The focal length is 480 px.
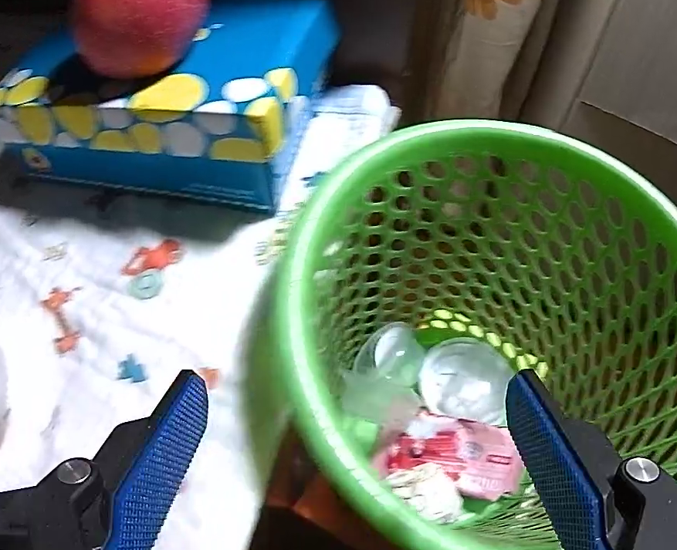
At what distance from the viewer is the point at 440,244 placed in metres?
0.354

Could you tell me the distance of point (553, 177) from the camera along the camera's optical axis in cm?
29.8

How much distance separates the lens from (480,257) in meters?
0.370

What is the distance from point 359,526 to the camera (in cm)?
44.0

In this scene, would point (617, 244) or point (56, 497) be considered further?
point (617, 244)

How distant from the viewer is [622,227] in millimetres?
288

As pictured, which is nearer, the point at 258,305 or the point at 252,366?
the point at 252,366

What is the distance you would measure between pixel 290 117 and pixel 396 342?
0.225 m

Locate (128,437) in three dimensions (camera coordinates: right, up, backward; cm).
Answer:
(-4.3, -3.4, -8.7)

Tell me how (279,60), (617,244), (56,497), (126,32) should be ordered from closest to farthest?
(56,497) < (126,32) < (279,60) < (617,244)

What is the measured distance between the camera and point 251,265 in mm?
277

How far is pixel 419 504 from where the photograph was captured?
325 millimetres

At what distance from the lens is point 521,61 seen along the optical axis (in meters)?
0.749

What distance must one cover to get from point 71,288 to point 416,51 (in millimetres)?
305

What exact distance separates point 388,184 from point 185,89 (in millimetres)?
131

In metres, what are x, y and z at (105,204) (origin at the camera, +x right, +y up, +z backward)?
(-0.165, 0.048, -0.306)

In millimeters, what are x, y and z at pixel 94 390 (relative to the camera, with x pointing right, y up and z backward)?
(-134, -65, -232)

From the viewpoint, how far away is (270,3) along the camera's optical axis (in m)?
0.293

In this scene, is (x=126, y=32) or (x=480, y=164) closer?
(x=126, y=32)

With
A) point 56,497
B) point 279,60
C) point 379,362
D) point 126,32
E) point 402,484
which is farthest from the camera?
point 379,362

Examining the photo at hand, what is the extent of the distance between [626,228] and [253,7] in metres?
0.304

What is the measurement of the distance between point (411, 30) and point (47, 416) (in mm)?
355

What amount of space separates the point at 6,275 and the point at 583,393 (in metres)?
0.453
